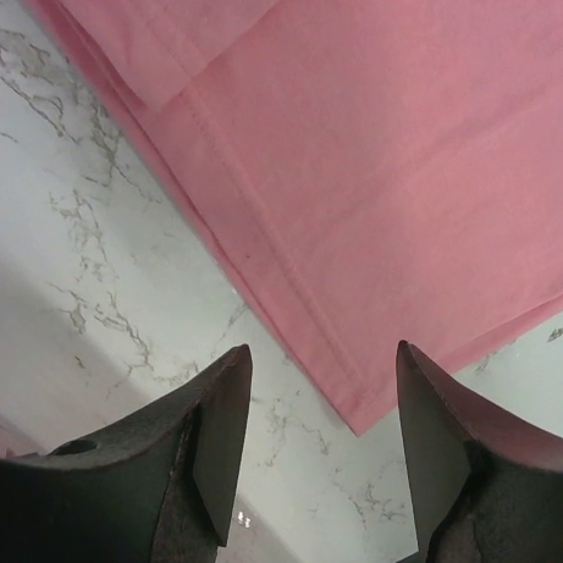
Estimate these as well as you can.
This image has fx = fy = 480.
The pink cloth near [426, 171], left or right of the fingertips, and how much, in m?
0.044 meters right
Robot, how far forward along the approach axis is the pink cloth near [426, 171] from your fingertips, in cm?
around 8.7 centimeters
